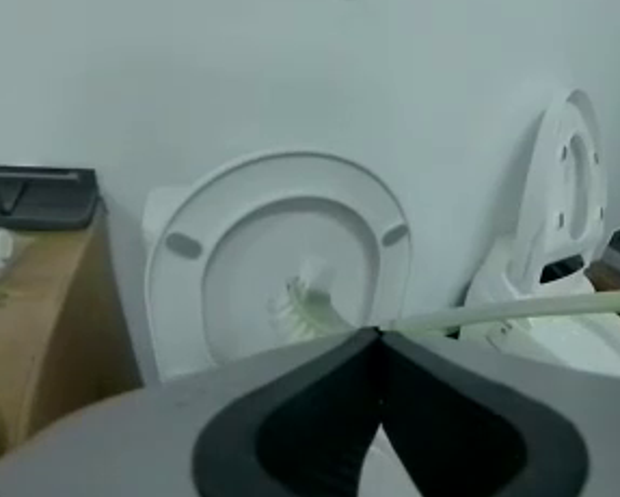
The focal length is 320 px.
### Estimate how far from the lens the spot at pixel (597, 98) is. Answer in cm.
About 80.6 cm from the camera.

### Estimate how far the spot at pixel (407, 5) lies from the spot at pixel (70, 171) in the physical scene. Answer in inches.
It comes to 26.8 in.

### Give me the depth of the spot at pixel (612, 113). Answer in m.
Approximately 0.882 m.

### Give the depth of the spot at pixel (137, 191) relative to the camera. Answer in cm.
56.0 cm or so.

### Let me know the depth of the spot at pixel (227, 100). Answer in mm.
It's 518 mm away.

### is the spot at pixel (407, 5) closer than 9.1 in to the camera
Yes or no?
No

